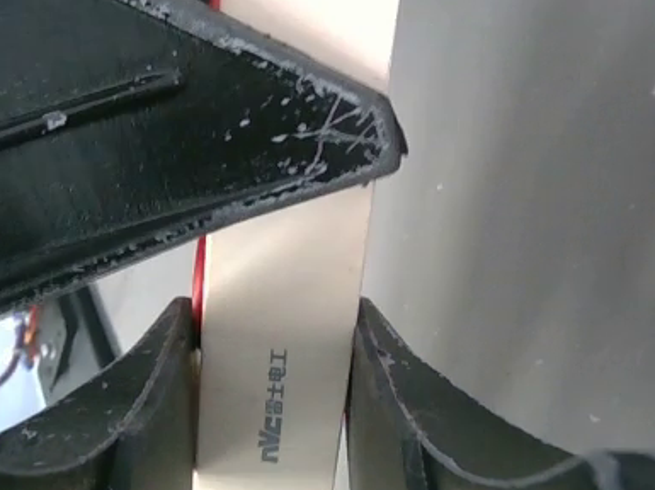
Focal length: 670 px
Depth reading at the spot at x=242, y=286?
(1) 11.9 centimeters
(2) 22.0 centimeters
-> 1
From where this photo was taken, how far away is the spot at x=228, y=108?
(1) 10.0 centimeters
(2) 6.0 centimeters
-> 1
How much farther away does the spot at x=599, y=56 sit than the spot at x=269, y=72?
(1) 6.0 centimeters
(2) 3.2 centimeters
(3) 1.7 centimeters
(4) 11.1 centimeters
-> 1
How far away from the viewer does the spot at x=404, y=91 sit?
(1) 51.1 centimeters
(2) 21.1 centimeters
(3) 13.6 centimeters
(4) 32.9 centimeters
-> 2
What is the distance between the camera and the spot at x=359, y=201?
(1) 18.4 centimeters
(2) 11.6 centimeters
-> 2
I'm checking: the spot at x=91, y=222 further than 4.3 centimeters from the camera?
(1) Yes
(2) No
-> 1
